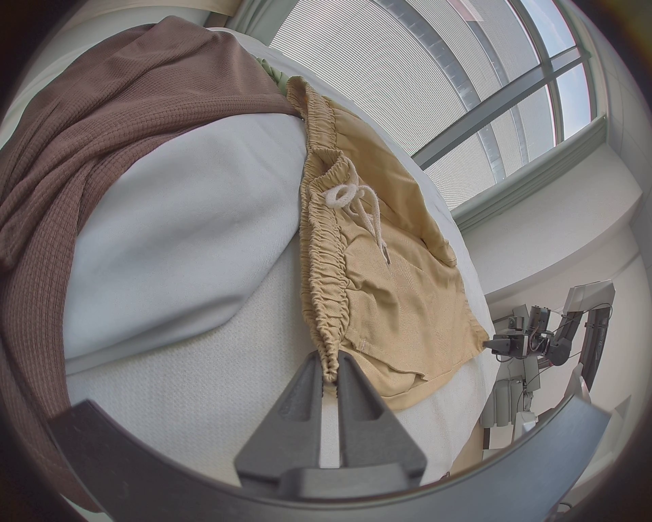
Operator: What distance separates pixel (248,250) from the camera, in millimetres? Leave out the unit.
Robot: 94
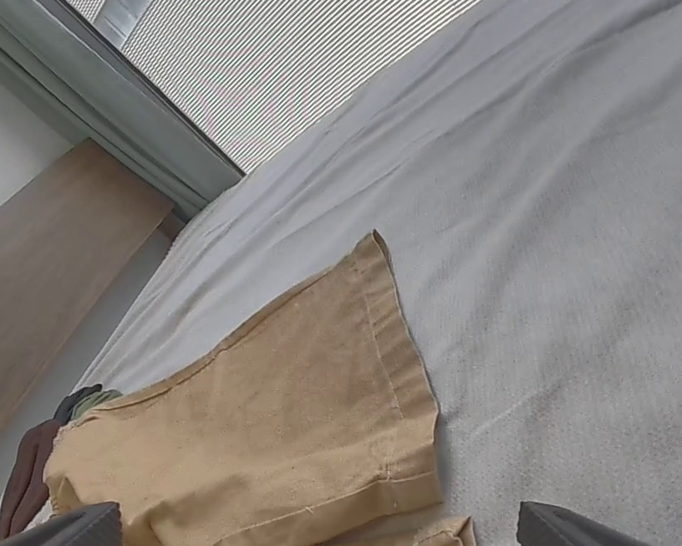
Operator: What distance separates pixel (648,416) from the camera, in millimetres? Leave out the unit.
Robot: 121
